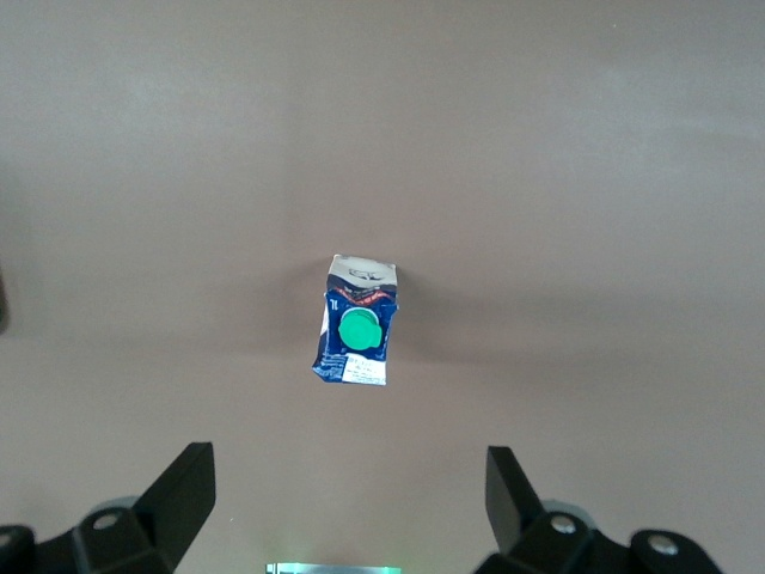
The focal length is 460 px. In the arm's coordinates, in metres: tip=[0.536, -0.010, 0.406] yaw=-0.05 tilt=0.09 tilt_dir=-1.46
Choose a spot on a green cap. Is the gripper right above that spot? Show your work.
Green cap: at (360, 325)
Going straight down, the gripper lands at: (365, 305)
Error right in the picture: about -0.004 m
Error up in the picture: about -0.014 m
Picture right, in the arm's axes = (cos(yaw), sin(yaw)) = (cos(-0.05), sin(-0.05)) = (0.999, -0.050)
Picture up, in the arm's axes = (-sin(yaw), cos(yaw)) = (0.050, 0.999)
Move = error right * picture right + error up * picture up = -0.004 * (0.999, -0.050) + (-0.014) * (0.050, 0.999) = (-0.005, -0.014) m
Goal = tip + move = (0.536, -0.010) + (-0.005, -0.014) = (0.531, -0.024) m
Distance to move = sqrt((-0.005)^2 + (-0.014)^2) = 0.015 m
Lined up (within 0.02 m)? 0.015 < 0.02, so yes
